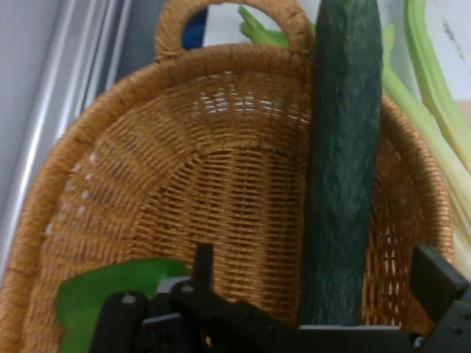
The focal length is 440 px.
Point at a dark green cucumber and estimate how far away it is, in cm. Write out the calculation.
Position in the image: (349, 48)
Opposite edges: (309, 160), (374, 164)
Apparent size = sqrt((374 - 309)^2 + (164 - 160)^2) = 65 px
True size: about 3.5 cm
Distance from the camera = focal length * true size / apparent size = 440 * 3.5 / 65 = 23.7 cm
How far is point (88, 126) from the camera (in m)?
0.31
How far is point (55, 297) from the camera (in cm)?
29.8
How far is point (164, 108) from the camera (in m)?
0.34
